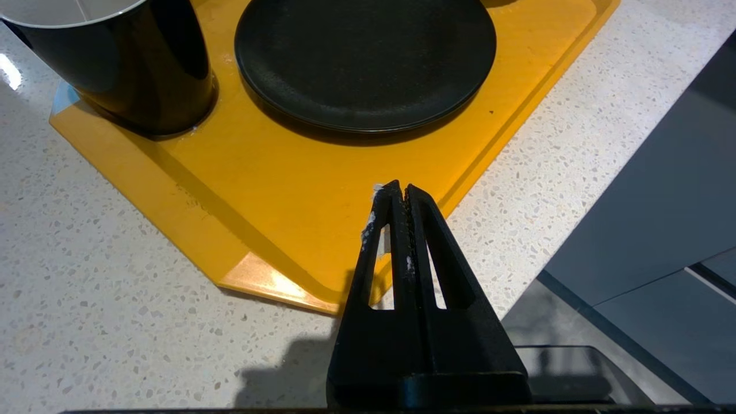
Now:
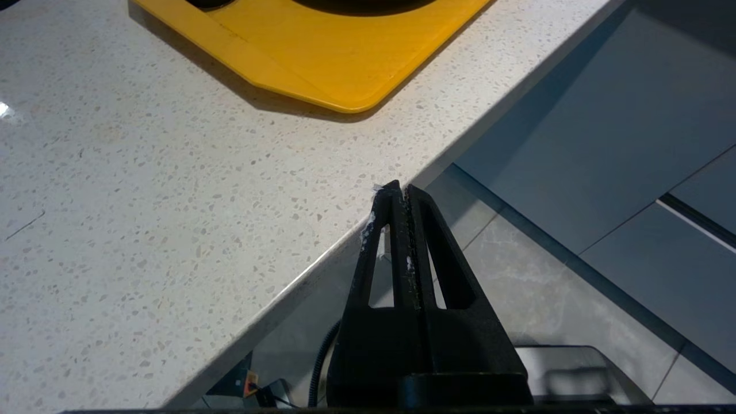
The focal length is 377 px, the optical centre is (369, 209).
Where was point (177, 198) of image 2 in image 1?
out of view
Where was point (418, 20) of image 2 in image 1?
[431, 151]
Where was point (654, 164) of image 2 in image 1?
[684, 232]
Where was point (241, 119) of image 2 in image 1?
[203, 311]
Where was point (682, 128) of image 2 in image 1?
[720, 202]
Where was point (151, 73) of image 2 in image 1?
[92, 235]
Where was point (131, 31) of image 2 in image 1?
[73, 167]
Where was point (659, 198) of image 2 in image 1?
[688, 266]
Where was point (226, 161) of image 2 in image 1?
[181, 383]
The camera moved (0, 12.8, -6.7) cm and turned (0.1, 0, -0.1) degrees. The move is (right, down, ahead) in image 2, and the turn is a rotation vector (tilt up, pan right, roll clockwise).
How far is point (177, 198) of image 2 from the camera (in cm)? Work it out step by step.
In image 1: out of view, so can't triangulate
Depth ≈ 25.2 cm
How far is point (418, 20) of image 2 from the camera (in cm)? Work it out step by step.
In image 1: (431, 151)
Lens distortion: small
Without the rotation = (431, 151) rotated by (-0.1, 0, 0.1) degrees = (431, 152)
Shift in y = 152 - 20 = 132 px
Pixels from centre = 152 - 209 = -57 px
Depth = (focal length · move down - pixels from centre · move ahead) / shift = (377 · 12.8 - (-57) · (-6.7)) / 132 = (4825.6 - 381.9) / 132 = 4443.7 / 132 = 33.7 cm
